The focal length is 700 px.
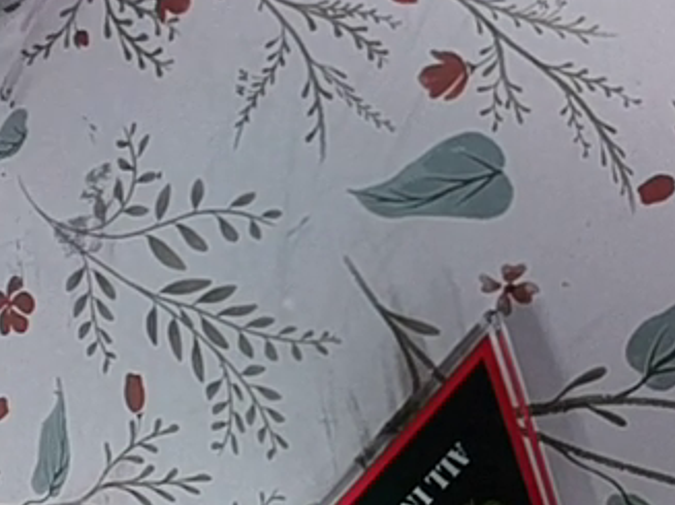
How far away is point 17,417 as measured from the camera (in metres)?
0.18

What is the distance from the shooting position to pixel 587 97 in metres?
0.14

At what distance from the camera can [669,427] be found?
0.424ft

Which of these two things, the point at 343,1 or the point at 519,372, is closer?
the point at 519,372

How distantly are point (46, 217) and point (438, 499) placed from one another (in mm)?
126

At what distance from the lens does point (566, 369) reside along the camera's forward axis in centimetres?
13.7

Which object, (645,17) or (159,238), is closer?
(645,17)

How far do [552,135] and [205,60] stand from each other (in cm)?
8.7

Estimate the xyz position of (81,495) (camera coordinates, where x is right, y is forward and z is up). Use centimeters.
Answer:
(-6.8, 16.9, -6.2)

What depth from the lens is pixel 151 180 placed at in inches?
6.81

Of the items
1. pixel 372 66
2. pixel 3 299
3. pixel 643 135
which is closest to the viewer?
pixel 643 135

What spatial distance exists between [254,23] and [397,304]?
7.9cm

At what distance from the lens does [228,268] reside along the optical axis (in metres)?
0.16

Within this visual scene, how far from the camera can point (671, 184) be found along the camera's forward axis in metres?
0.14

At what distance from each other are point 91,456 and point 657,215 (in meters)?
0.15

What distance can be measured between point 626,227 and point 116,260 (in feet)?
0.40

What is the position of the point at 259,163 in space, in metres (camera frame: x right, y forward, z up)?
(-0.018, 0.164, 0.021)

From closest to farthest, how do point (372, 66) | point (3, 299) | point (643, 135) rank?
point (643, 135)
point (372, 66)
point (3, 299)

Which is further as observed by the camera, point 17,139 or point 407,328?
point 17,139

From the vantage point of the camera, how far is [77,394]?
0.17 metres

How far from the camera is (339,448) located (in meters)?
0.15

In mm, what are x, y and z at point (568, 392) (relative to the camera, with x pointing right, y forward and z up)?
(47, 136, -28)

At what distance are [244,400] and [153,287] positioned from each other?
0.119 ft
